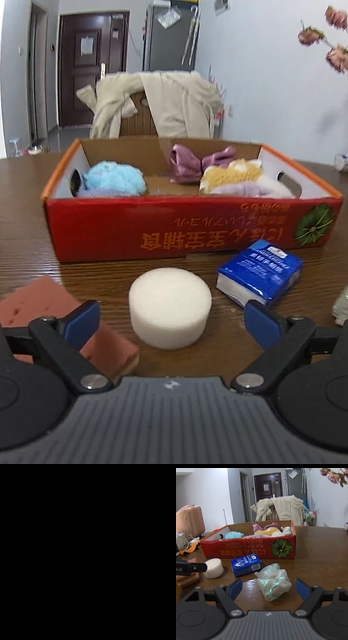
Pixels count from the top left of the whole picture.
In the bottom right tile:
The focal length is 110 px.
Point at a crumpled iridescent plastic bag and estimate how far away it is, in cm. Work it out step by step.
Location: (274, 581)
Opposite edges: (259, 588), (287, 574)
Size in pixels = √((287 - 259)² + (588 - 574)²) = 31 px
Physical size ≈ 4.9 cm
Distance = focal length · physical size / size in pixels = 110 · 4.9 / 31 = 17.4 cm
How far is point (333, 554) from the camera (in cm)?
30.7
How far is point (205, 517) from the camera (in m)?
2.75
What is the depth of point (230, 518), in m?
2.68
